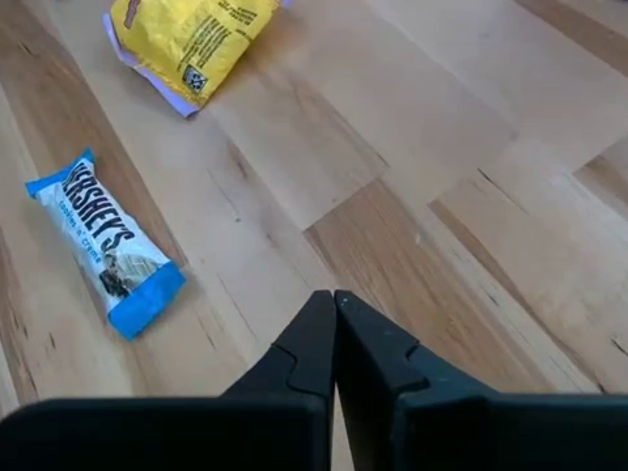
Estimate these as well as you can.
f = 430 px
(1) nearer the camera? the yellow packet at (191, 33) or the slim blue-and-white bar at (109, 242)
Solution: slim blue-and-white bar
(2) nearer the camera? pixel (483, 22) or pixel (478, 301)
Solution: pixel (478, 301)
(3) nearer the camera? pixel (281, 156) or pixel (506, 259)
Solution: pixel (506, 259)
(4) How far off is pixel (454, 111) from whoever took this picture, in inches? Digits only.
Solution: 6.8
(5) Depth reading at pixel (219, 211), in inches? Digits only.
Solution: 7.0
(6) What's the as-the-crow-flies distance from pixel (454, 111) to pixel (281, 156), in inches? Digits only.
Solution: 2.9
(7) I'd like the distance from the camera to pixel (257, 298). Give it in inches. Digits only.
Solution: 6.3
